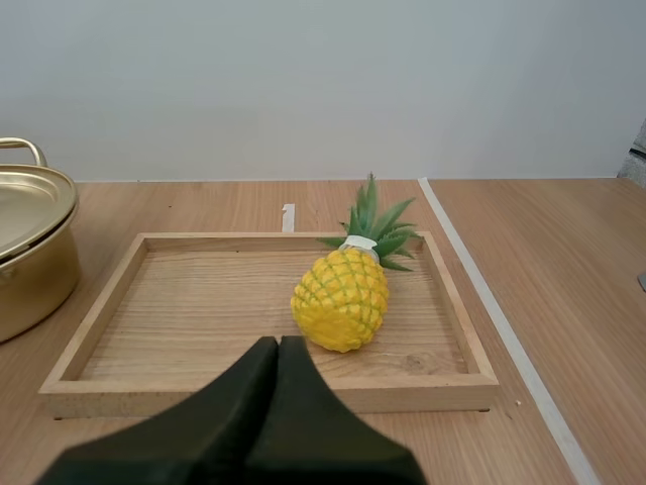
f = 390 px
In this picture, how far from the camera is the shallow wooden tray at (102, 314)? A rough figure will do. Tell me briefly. The camera is 270 millimetres from the shallow wooden tray at (102, 314).
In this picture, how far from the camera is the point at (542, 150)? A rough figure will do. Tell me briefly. The camera is 475 millimetres from the point at (542, 150).
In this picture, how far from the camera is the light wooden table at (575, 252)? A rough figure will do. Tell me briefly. The camera is 368 millimetres from the light wooden table at (575, 252).
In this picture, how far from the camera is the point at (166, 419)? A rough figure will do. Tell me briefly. The camera is 63 millimetres from the point at (166, 419).
